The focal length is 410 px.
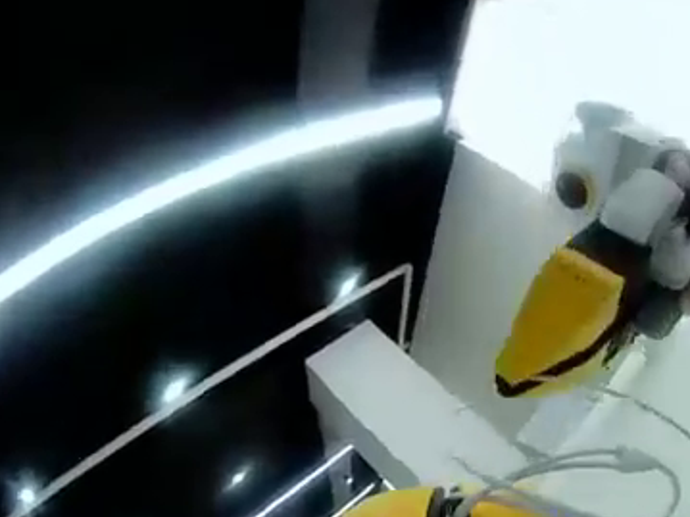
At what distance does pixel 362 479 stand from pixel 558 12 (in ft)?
17.952

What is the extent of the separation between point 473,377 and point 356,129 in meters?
2.435

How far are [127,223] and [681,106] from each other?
9.049 feet

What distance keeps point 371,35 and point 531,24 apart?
961 millimetres

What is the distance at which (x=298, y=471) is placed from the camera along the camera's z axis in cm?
407.3

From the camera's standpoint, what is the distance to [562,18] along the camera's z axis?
5.898 ft

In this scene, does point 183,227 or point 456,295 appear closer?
point 183,227

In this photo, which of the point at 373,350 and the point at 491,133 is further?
the point at 373,350

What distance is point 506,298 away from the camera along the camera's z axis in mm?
2833

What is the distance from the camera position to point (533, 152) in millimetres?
2332

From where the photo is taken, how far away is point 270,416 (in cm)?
337.5

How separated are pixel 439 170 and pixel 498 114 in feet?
2.317

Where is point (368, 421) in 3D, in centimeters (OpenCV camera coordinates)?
(13.6, 118.3, 278.7)

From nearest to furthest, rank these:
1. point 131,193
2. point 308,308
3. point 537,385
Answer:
point 537,385, point 131,193, point 308,308

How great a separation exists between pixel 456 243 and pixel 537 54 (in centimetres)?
157.3

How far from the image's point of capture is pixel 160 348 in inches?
94.51

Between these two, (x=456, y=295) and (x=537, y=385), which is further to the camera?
(x=456, y=295)

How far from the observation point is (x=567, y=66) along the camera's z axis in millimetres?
1910

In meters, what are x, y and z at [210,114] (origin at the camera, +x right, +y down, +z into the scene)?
(-0.712, -0.729, 1.901)

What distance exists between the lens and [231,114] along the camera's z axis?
1.967 metres

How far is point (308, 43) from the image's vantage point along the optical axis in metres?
1.980

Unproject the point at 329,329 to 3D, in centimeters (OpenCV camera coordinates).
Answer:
(-13.3, 57.6, 329.3)

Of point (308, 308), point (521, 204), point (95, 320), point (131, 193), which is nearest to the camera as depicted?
point (131, 193)
